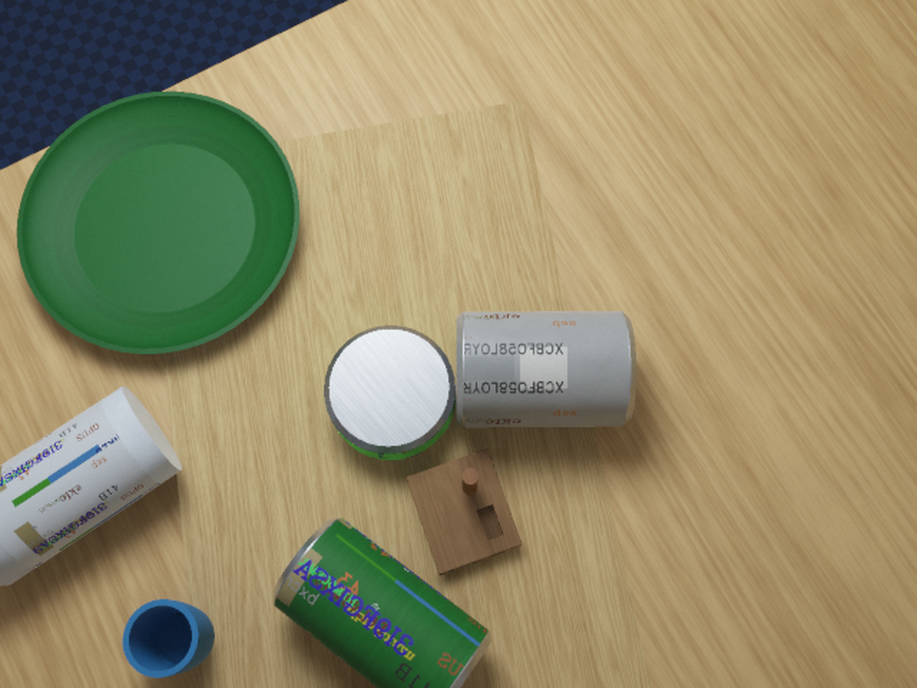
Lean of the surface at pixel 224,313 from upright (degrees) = 64
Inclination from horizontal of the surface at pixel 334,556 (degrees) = 22
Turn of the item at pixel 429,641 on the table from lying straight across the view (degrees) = 37
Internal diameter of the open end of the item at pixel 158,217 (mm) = 187
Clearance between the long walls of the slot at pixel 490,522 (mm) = 11
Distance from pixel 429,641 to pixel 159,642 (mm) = 182
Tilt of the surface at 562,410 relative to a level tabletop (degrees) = 59
